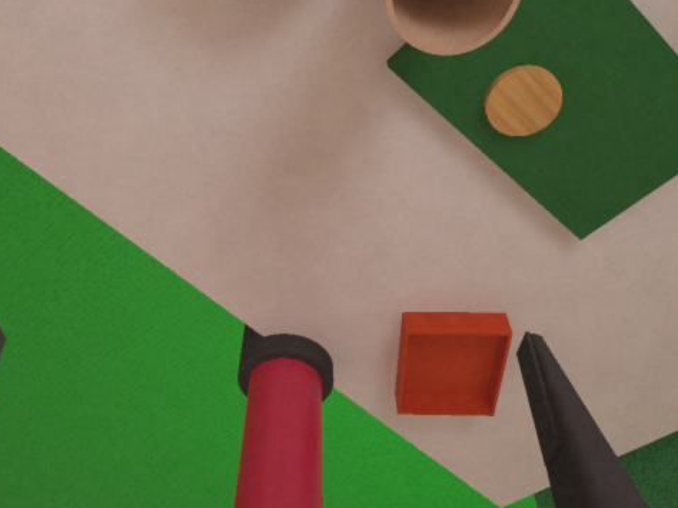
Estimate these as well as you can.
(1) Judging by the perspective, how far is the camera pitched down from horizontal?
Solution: approx. 51°
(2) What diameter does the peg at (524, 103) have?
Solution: approx. 5.0 cm
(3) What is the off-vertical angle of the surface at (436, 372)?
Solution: approx. 90°
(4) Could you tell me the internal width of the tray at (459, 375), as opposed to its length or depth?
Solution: approx. 8.4 cm
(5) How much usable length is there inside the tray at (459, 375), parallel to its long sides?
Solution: approx. 10.2 cm
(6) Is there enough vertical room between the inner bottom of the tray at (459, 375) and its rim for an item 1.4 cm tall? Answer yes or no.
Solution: yes
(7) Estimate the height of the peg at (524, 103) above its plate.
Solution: approx. 0.6 cm
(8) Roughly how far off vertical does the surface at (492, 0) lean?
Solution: approx. 1°
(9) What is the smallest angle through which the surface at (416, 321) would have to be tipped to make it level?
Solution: approx. 90°
